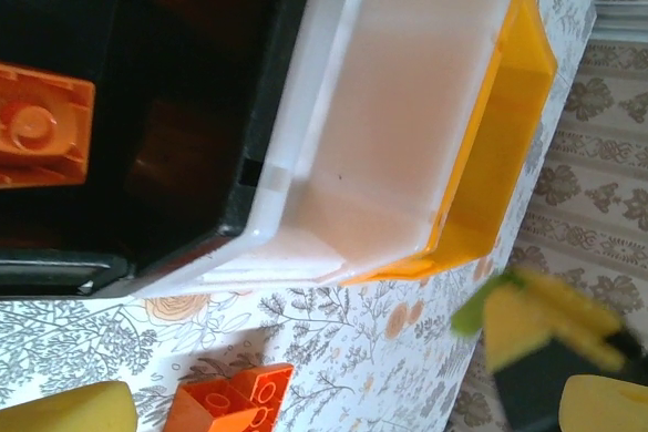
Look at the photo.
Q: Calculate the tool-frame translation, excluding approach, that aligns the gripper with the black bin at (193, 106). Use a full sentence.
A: Aligning the claw with the black bin at (193, 106) in gripper coordinates takes 1.7 inches to the left and 2.1 inches up.
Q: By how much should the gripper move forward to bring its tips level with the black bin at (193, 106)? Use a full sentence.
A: Along the gripper's pointing direction, the black bin lies ahead of the fingertips by 2.0 inches.
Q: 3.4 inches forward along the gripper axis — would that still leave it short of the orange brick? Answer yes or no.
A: No
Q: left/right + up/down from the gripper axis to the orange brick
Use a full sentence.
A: Lining up the fingers on the orange brick means moving them 3.4 inches to the left and 1.9 inches up.
